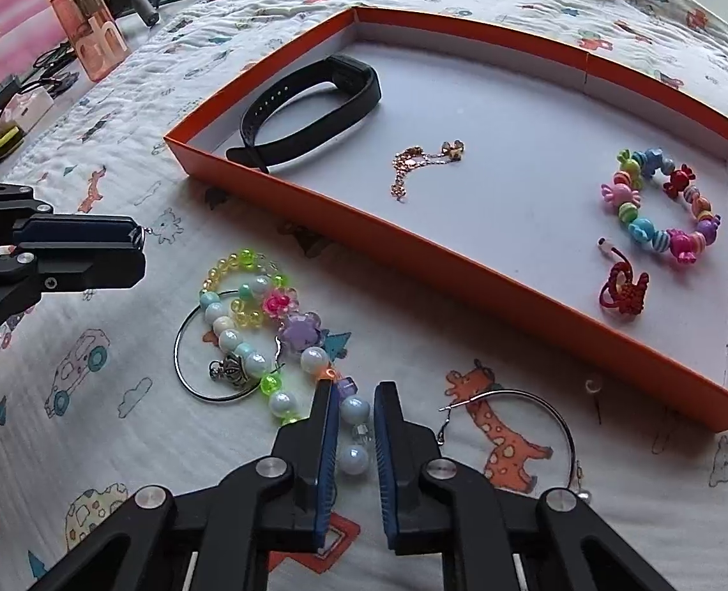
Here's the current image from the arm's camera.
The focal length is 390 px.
sensor-to-pixel (198, 10) distance - 40.2 cm
nearest pick (pixel (617, 509), pixel (197, 510)) - Pixel (197, 510)
pixel (617, 509) to pixel (198, 10) straight line - 63.9 cm
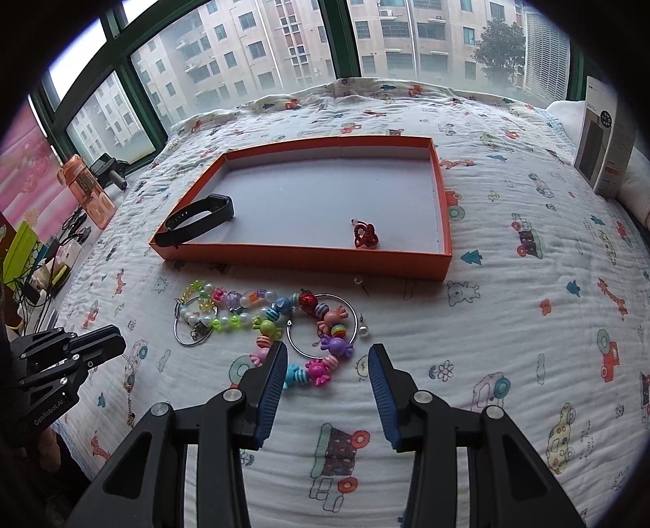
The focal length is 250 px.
sensor-to-pixel (266, 394) distance - 7.6 cm
nearest pick (pixel (536, 234), pixel (296, 406)) - Pixel (296, 406)
pixel (296, 406) to pixel (420, 231) straight line - 16.6 cm
